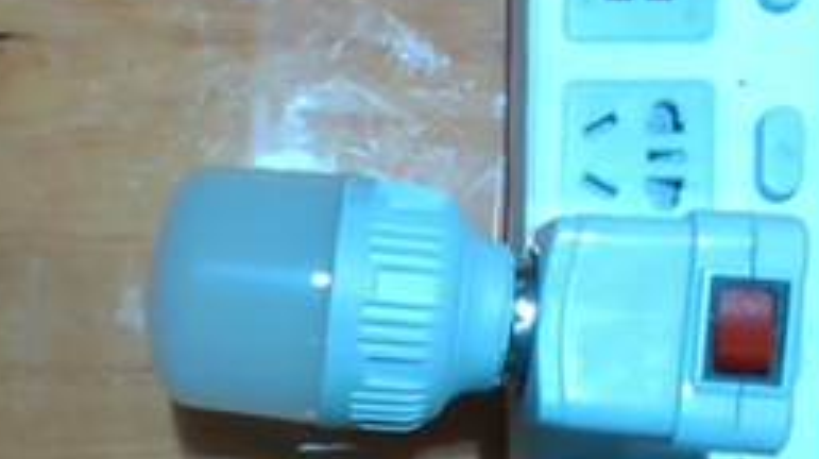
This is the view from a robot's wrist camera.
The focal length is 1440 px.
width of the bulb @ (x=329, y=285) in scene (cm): 5
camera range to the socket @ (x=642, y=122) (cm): 32
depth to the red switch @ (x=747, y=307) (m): 0.25
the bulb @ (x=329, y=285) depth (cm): 26
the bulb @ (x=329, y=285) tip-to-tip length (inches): 3
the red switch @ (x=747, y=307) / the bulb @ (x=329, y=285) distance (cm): 7
